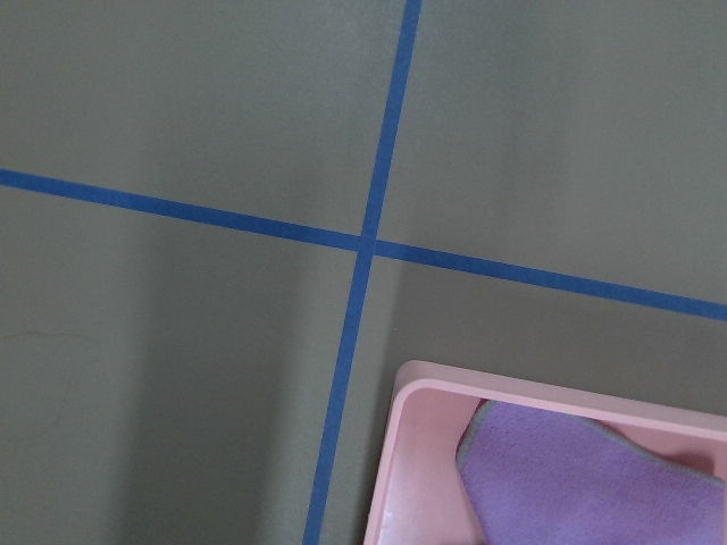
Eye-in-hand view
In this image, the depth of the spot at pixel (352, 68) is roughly 331 mm.
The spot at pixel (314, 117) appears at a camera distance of 332 mm.
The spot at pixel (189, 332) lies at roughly 334 mm from the camera.
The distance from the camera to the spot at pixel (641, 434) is 333 mm.
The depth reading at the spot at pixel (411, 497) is 333 mm.
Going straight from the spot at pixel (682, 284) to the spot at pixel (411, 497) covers 220 mm.
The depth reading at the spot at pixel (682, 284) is 336 mm.
